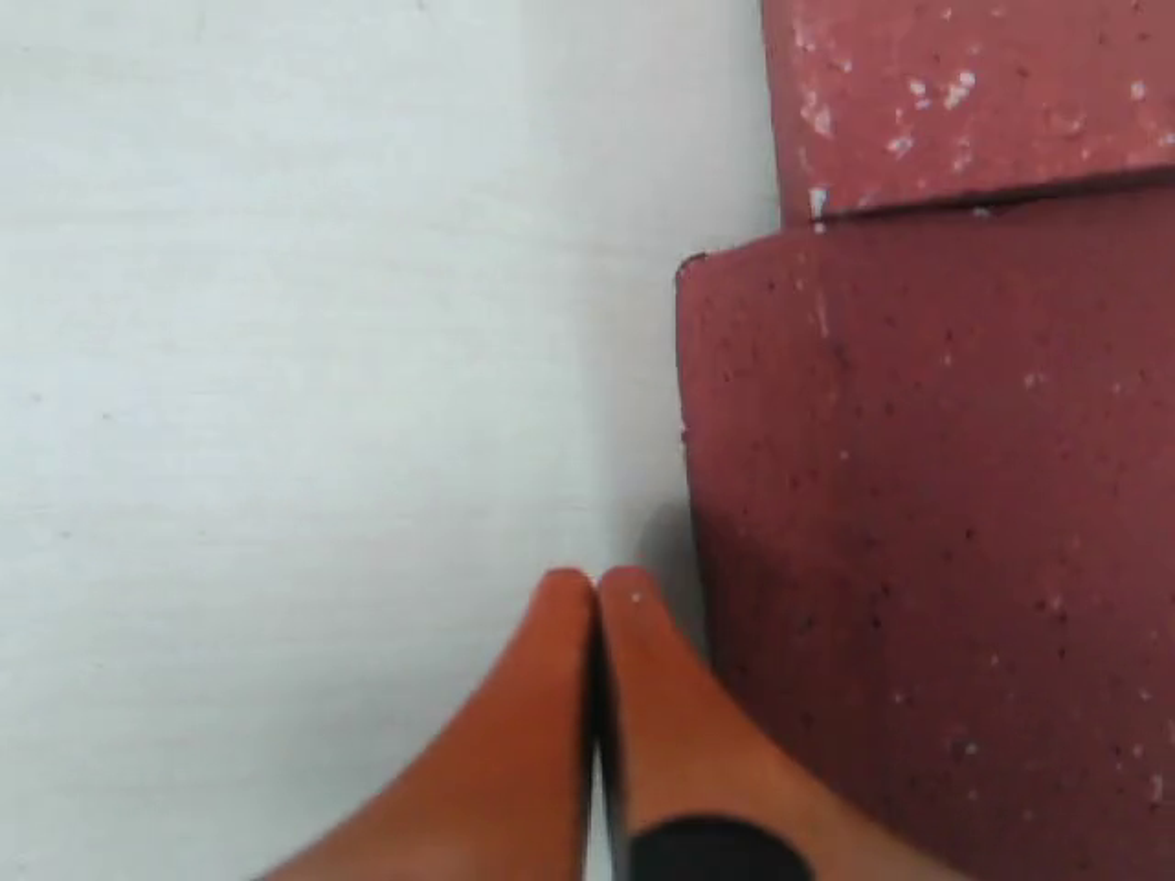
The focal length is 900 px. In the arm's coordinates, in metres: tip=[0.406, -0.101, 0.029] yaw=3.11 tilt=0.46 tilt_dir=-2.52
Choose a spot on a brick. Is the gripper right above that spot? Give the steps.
Brick: pixel (928, 402)
Where the gripper would land: (504, 559)
Offset right in the image ≈ 0.042 m
Offset up in the image ≈ 0.031 m
Image right, in the arm's axes = (cos(yaw), sin(yaw)) = (cos(3.11), sin(3.11)) = (-1.000, 0.032)
Image up, in the arm's axes = (-sin(yaw), cos(yaw)) = (-0.032, -1.000)
Move = offset right × image right + offset up × image up = 0.042 × (-1.000, 0.032) + 0.031 × (-0.032, -1.000) = (-0.043, -0.030) m
Target = tip + move = (0.406, -0.101) + (-0.043, -0.030) = (0.363, -0.131) m
Length of the move = √((-0.043)² + (-0.030)²) = 0.052 m
Lined up (within 0.02 m)? 0.052 ≥ 0.02, so no
